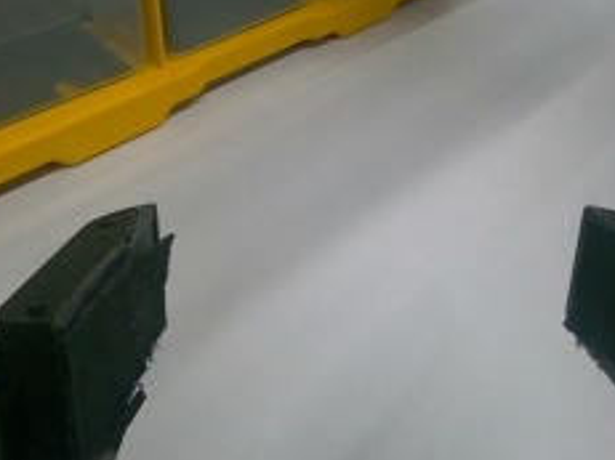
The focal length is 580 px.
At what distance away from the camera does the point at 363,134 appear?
304 mm

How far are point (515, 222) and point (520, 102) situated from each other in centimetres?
10.4

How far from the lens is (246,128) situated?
299mm

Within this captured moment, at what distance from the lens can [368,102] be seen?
0.323 m

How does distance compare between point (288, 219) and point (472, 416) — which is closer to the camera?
point (472, 416)

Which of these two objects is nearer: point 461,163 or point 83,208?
point 83,208

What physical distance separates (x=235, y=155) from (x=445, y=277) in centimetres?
11.7

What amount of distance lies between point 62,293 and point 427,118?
27.3 centimetres

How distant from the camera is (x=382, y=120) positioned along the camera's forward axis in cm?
31.3

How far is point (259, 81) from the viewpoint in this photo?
12.99 inches

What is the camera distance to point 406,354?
0.708 ft

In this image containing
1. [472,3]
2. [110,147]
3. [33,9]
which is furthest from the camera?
[472,3]

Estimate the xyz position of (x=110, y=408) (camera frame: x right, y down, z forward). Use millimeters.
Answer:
(-27, 24, 81)

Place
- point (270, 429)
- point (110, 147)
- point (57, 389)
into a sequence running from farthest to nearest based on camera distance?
point (110, 147) > point (270, 429) > point (57, 389)

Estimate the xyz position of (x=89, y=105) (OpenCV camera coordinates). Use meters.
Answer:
(-0.100, -0.058, 0.264)

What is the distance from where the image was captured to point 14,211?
250 mm

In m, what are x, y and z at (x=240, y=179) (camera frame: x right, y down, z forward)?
(-0.031, -0.024, 0.273)

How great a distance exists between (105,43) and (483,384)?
0.216m

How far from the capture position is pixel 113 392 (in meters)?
0.081

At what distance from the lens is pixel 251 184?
0.891ft

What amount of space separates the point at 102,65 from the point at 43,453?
0.751ft

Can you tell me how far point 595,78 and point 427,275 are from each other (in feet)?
0.699

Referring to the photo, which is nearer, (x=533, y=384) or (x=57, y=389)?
(x=57, y=389)
